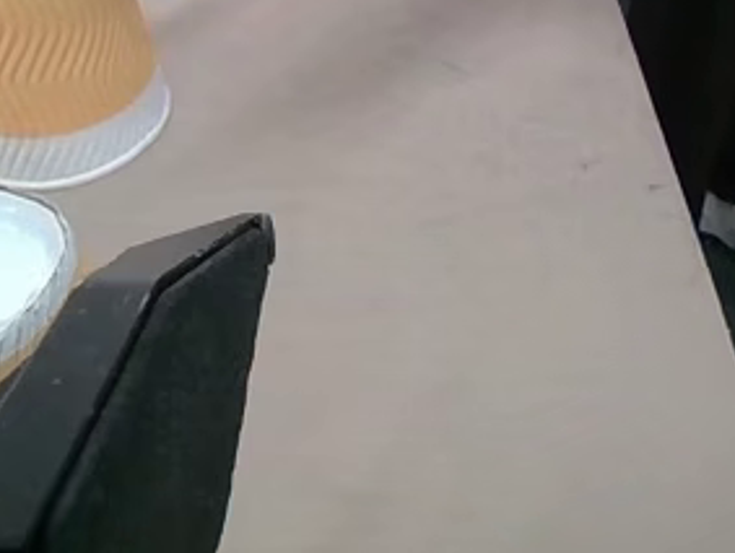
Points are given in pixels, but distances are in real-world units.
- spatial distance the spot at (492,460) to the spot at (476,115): 0.139 m
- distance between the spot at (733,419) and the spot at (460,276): 0.085 m
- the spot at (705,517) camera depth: 0.233 m
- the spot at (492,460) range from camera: 0.248 m
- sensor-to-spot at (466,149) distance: 0.333 m
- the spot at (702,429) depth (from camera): 0.251 m
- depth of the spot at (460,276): 0.292 m
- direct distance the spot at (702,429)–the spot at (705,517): 0.025 m
